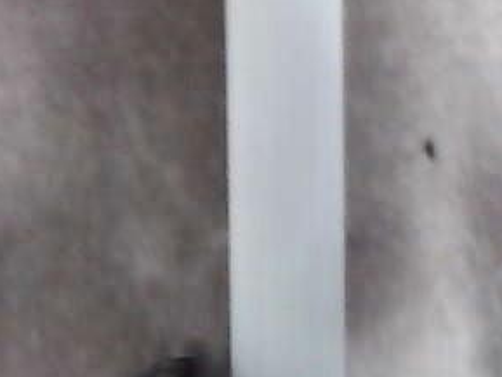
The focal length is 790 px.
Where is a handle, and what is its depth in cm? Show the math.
Position in the image: (284, 218)
Edges: (229, 216), (345, 214)
Apparent span = √((345 − 229)² + (216 − 214)²) = 116 px
Physical span ≈ 1.9 cm
Distance = focal length × physical span ÷ apparent span = 790 × 1.9 ÷ 116 = 12.9 cm
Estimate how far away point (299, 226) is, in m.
0.124
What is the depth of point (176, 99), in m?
0.141
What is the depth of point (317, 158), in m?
0.126
